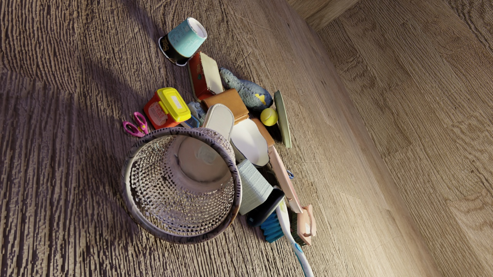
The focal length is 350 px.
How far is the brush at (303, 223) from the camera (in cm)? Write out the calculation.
Edge pixels: (303, 206), (309, 245)
Actual size across the view ≈ 12.6 cm
Size in pixels = √((309 − 303)² + (245 − 206)²) = 39 px
Depth = focal length × actual size ÷ size in pixels = 350 × 12.6 ÷ 39 = 113.1 cm
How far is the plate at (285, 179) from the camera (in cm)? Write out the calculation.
Edge pixels: (268, 147), (298, 213)
Actual size across the view ≈ 22.7 cm
Size in pixels = √((298 − 268)² + (213 − 147)²) = 72 px
Depth = focal length × actual size ÷ size in pixels = 350 × 22.7 ÷ 72 = 110.3 cm
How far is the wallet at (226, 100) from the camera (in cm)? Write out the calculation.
Edge pixels: (205, 109), (237, 92)
Actual size across the view ≈ 10.9 cm
Size in pixels = √((237 − 205)² + (109 − 92)²) = 36 px
Depth = focal length × actual size ÷ size in pixels = 350 × 10.9 ÷ 36 = 106.0 cm
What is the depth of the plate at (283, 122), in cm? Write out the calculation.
Edge pixels: (277, 91), (288, 148)
Actual size across the view ≈ 22.4 cm
Size in pixels = √((288 − 277)² + (148 − 91)²) = 58 px
Depth = focal length × actual size ÷ size in pixels = 350 × 22.4 ÷ 58 = 135.2 cm
